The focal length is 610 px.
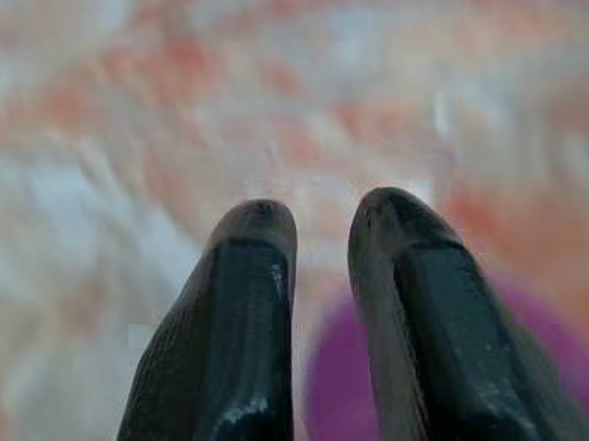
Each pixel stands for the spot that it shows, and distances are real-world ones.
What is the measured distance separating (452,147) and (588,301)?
0.331ft

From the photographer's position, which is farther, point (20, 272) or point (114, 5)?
point (114, 5)

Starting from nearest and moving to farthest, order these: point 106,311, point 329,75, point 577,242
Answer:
point 106,311, point 577,242, point 329,75

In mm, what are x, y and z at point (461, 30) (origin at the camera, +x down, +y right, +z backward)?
(-126, 110, -396)

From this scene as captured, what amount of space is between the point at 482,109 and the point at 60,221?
0.770 feet

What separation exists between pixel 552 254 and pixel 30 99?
10.68 inches

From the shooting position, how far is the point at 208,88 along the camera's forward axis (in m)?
0.33

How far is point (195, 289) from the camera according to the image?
7.3 cm

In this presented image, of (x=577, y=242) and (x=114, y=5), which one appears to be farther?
(x=114, y=5)

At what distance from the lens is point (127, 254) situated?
25.8 cm

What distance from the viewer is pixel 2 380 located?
219mm

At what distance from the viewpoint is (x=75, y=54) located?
338mm

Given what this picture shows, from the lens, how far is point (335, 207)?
0.29m

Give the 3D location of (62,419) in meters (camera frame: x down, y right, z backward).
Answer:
(0.069, -0.081, -0.214)

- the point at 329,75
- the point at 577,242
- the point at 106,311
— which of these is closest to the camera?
the point at 106,311

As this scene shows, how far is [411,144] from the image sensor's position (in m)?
0.32

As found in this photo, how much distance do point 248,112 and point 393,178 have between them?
85 mm

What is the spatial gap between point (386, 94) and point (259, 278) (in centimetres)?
29.3

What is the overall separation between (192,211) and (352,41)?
0.552 ft

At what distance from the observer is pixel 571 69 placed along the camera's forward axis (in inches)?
15.04

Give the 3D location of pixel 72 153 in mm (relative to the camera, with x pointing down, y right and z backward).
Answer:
(-33, -108, -291)

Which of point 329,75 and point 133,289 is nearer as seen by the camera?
point 133,289

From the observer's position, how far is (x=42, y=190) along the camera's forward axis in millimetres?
274
